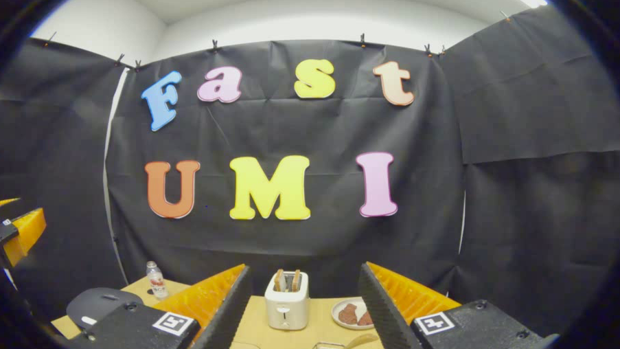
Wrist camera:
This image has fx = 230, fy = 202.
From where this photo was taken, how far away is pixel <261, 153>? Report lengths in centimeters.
98.2 centimeters
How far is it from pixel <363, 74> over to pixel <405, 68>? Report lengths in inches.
10.9 inches
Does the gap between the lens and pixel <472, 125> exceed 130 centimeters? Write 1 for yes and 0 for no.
0
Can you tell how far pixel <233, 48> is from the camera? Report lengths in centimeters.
104.7 centimeters
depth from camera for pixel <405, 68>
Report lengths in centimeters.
104.2 centimeters
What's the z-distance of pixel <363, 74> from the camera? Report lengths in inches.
40.8 inches
